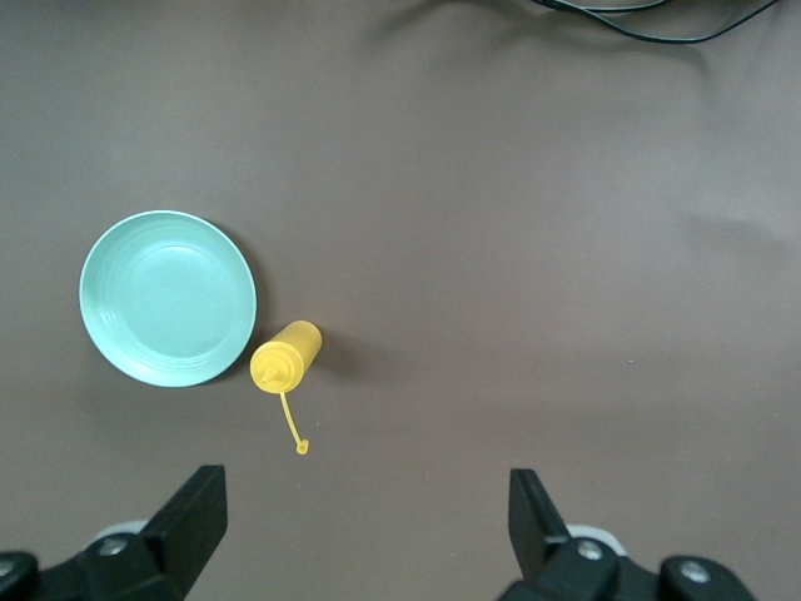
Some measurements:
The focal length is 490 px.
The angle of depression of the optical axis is 83 deg.
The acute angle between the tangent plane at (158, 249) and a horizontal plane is 6 deg.
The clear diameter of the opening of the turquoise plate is 189 millimeters.
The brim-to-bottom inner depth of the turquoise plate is 18 millimeters.
